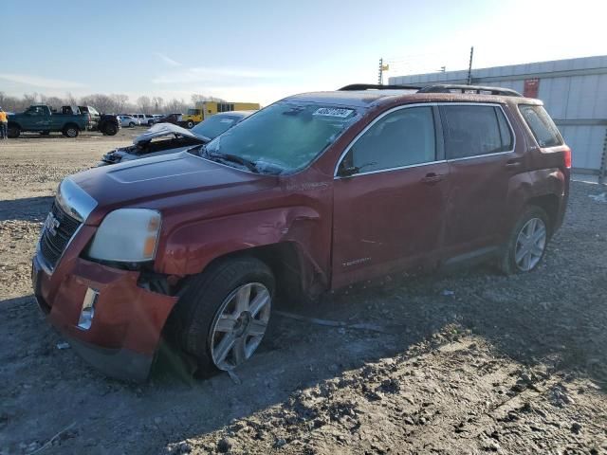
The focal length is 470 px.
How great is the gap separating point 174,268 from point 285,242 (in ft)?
2.75

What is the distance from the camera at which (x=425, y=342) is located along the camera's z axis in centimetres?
376

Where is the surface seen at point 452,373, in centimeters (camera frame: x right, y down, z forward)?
(105, 102, 334)

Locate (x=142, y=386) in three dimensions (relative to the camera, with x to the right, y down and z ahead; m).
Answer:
(-1.03, 1.02, 3.04)

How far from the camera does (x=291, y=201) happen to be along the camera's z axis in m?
3.29

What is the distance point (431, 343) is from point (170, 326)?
2.02 meters

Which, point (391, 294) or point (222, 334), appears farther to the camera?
point (391, 294)

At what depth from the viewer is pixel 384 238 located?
3.87 meters

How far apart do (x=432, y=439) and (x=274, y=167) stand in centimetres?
208

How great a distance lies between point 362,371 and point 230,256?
1.22 meters

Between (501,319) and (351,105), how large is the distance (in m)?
2.30

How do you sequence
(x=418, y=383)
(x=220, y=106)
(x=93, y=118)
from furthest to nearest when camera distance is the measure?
(x=220, y=106)
(x=93, y=118)
(x=418, y=383)

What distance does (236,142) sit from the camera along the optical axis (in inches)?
163

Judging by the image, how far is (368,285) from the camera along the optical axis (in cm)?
410

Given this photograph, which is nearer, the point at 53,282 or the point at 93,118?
the point at 53,282

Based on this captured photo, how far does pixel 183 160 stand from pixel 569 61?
486 inches

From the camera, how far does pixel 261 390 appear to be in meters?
3.04

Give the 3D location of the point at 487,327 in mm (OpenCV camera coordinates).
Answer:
(1572, 857, 4066)

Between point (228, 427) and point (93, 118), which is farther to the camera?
point (93, 118)

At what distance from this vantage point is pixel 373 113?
12.5 ft

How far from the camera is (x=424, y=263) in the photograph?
4.28 meters

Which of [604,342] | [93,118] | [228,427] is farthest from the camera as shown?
[93,118]

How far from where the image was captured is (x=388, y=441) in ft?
8.64
